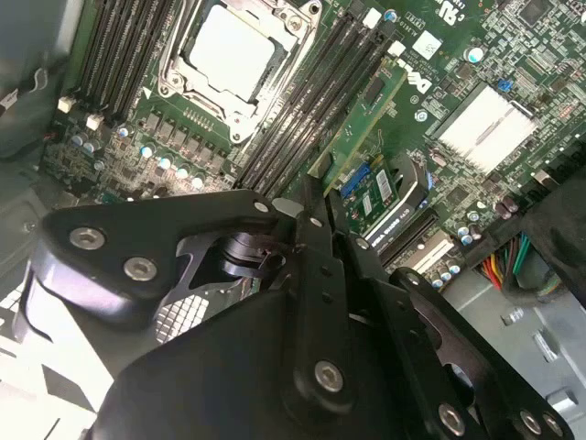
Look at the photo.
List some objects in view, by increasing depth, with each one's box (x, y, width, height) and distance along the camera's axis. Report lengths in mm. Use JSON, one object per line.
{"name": "silver heatsink", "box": [436, 83, 101, 91], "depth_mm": 222}
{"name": "black RAM slot", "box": [83, 0, 41, 104], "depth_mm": 227}
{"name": "black RAM slot", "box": [79, 0, 35, 95], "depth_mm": 228}
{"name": "green computer motherboard", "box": [42, 0, 544, 287], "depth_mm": 235}
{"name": "black RAM slot", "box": [248, 23, 110, 167], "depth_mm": 235}
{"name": "black RAM slot", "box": [94, 0, 51, 108], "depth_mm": 236}
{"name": "black RAM slot", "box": [115, 0, 60, 120], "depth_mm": 249}
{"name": "black RAM slot", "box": [380, 208, 59, 60], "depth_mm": 264}

